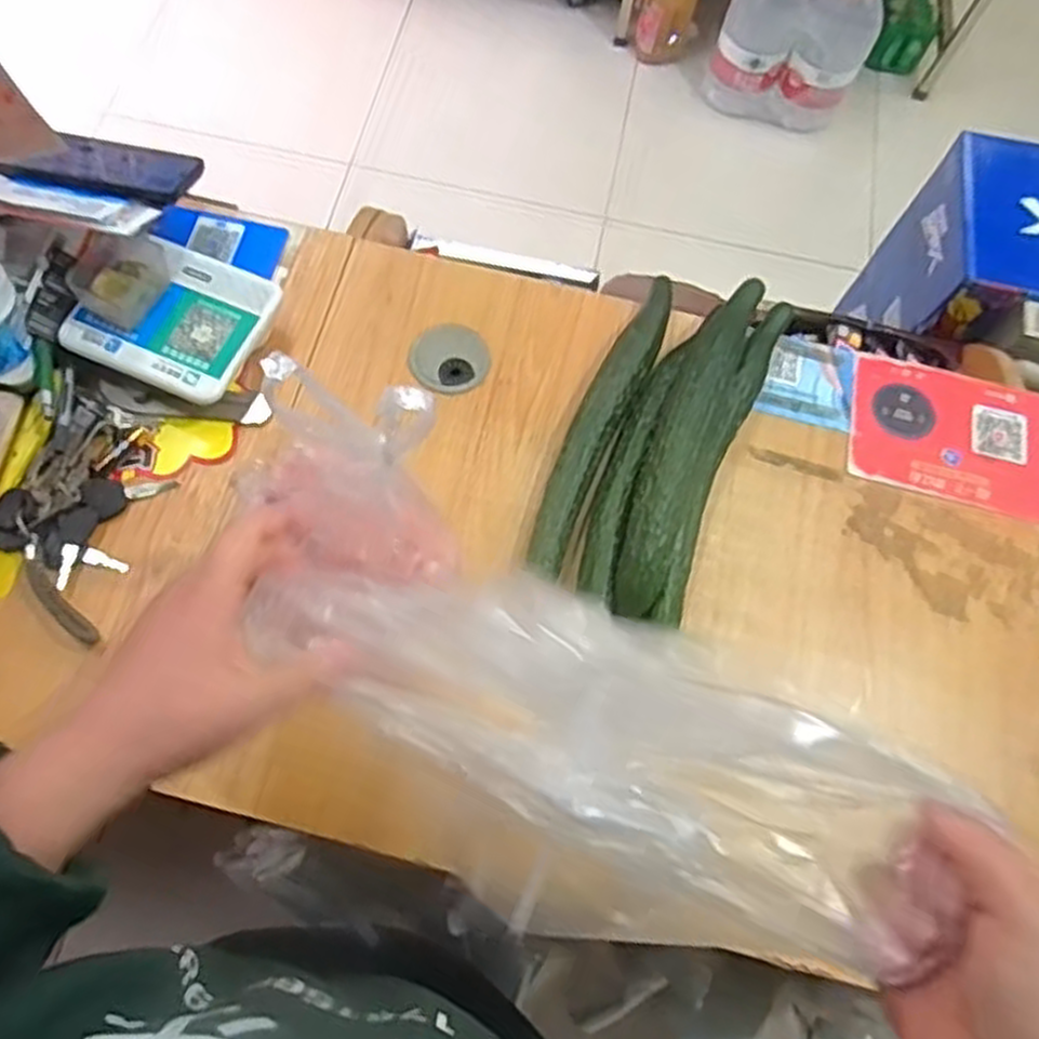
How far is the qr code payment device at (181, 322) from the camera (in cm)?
64.6
